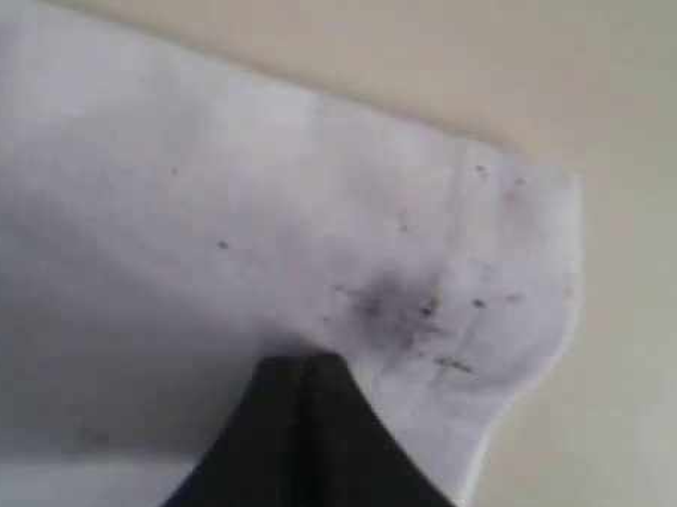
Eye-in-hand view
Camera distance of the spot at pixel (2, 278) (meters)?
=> 0.110 meters, roughly.
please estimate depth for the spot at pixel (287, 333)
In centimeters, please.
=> It's 12.0 centimeters away.
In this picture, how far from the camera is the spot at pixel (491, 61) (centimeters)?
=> 12.8 centimeters, roughly.
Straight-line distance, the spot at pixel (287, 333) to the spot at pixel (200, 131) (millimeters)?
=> About 35 millimeters.
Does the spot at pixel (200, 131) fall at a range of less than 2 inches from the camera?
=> No.
